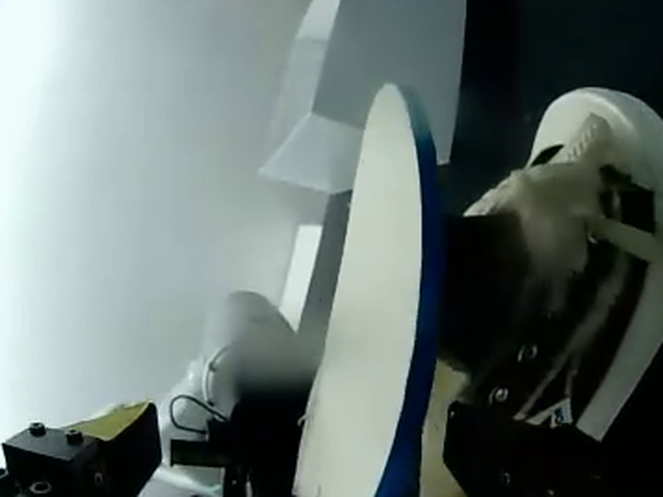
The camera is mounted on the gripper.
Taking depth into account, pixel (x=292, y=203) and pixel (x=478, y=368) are 147.9 centimetres apart.
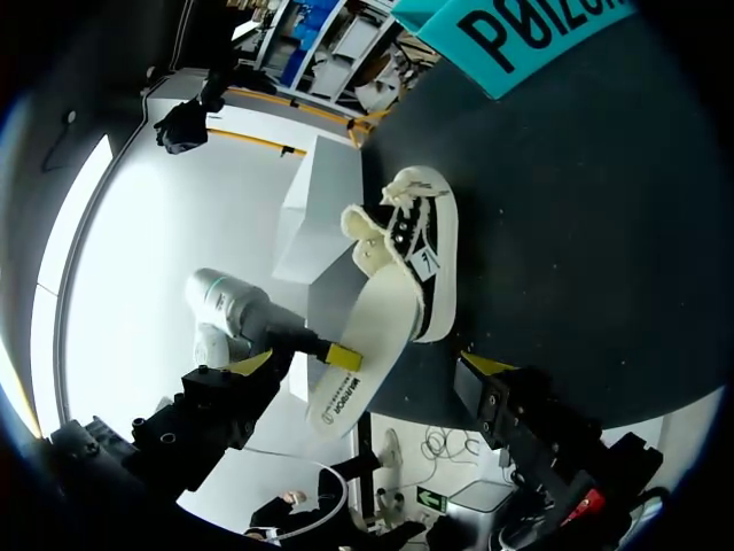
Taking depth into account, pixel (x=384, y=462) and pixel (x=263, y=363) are 185.0 centimetres apart.
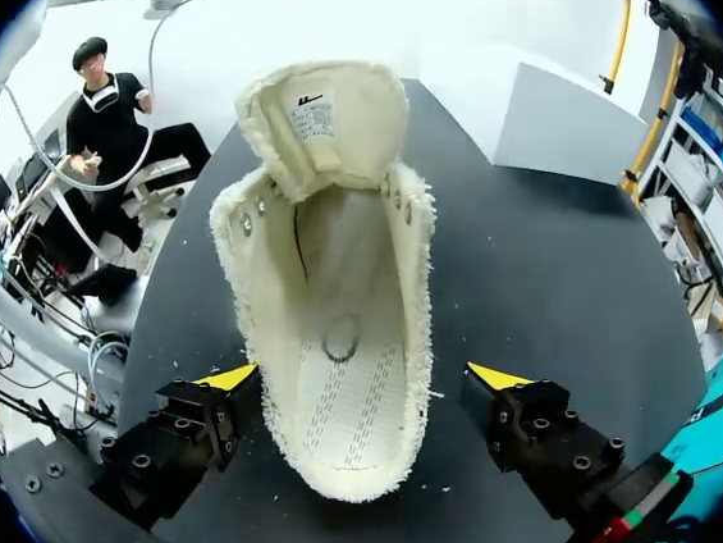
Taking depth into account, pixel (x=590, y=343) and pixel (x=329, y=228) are 24.1 centimetres apart.
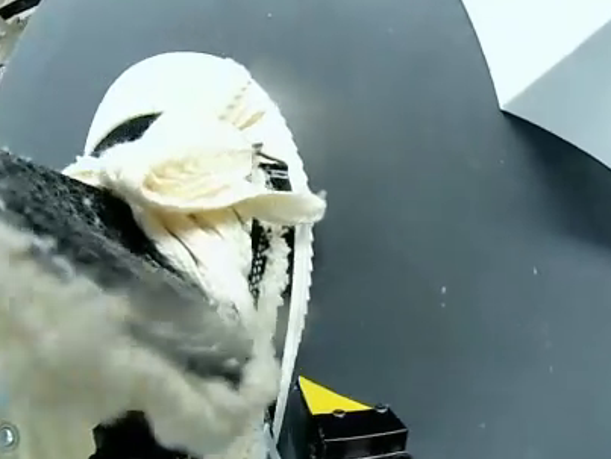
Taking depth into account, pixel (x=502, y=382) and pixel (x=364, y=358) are 9.9 centimetres apart.
